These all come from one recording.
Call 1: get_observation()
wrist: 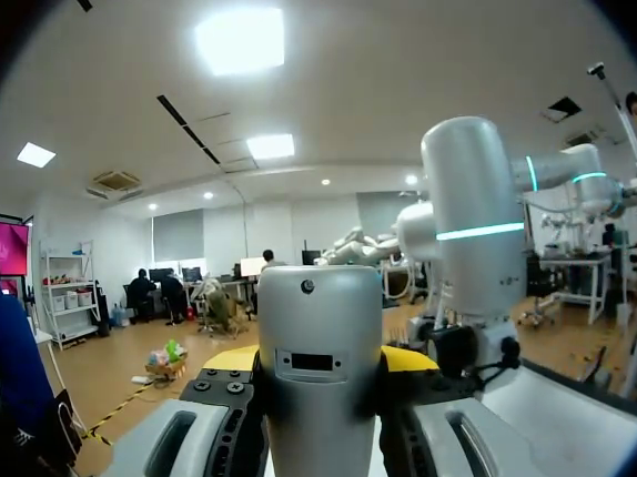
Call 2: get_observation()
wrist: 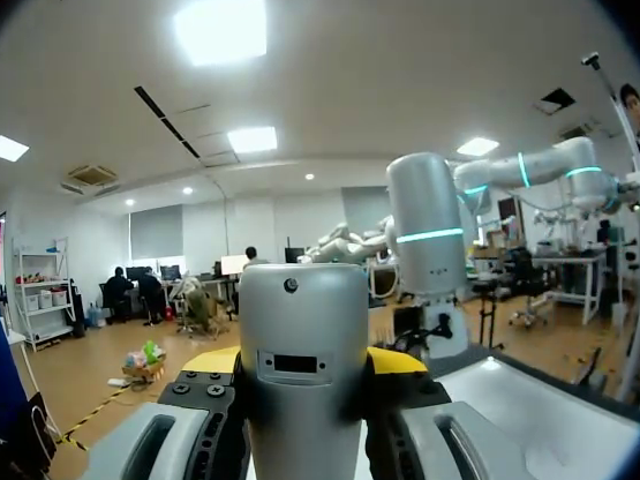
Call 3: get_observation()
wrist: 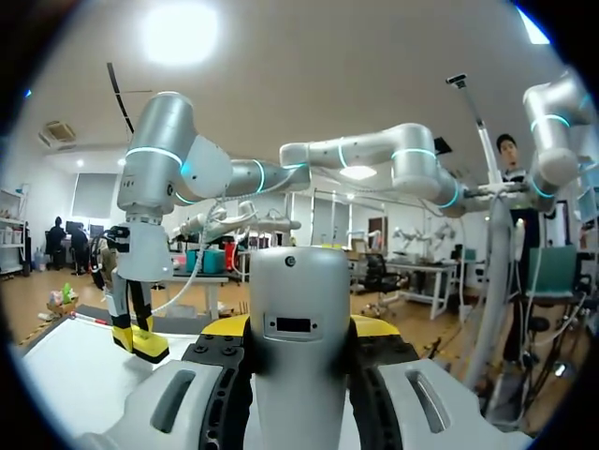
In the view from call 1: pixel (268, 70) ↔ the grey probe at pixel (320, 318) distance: 2.1 metres
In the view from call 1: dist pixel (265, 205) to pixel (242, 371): 5.0 metres
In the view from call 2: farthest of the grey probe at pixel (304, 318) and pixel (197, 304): pixel (197, 304)
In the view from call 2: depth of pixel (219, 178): 3.8 metres
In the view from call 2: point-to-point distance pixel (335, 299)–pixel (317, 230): 4.8 metres
